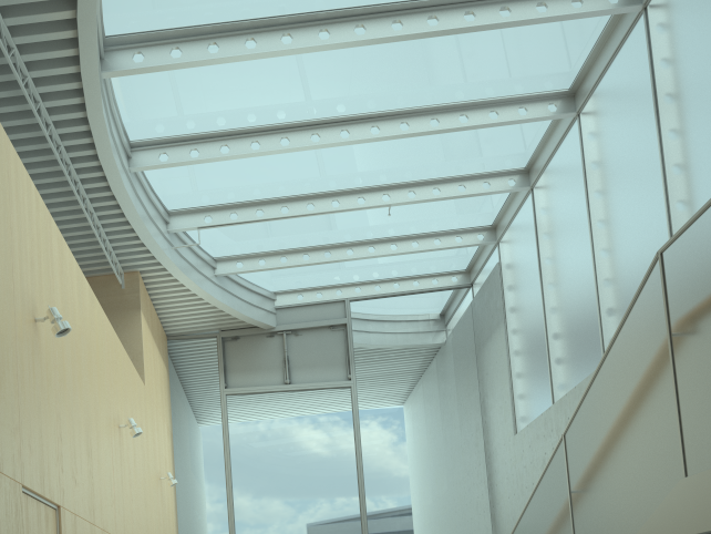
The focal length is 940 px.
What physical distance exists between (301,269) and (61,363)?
25.0 feet

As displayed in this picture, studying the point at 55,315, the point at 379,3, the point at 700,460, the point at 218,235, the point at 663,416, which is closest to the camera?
the point at 700,460

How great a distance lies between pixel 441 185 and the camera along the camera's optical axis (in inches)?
468

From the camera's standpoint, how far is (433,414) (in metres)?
14.4

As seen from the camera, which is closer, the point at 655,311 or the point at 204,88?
the point at 655,311

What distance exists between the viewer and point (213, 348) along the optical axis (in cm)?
1446

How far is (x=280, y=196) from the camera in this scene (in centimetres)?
1157

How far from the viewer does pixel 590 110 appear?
10005mm

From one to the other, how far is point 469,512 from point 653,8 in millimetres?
7685

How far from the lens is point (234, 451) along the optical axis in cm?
1391

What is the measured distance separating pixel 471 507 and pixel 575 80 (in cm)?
644

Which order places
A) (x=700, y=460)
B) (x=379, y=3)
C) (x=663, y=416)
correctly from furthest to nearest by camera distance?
(x=379, y=3) → (x=663, y=416) → (x=700, y=460)

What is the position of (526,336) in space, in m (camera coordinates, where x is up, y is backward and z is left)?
(-0.87, -12.15, -2.14)

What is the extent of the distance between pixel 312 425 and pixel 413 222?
11.1 feet

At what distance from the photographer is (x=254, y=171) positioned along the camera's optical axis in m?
10.8

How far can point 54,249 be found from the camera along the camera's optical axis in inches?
267

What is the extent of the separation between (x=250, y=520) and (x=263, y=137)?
19.9ft

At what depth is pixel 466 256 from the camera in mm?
14581

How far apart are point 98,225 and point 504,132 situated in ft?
14.6

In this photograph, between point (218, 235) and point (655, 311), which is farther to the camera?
point (218, 235)

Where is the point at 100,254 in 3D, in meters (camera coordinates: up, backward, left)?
(0.14, -10.98, 2.90)

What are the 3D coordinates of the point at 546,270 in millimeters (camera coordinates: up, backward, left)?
(-83, -11354, -2183)

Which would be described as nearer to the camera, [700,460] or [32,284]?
[700,460]
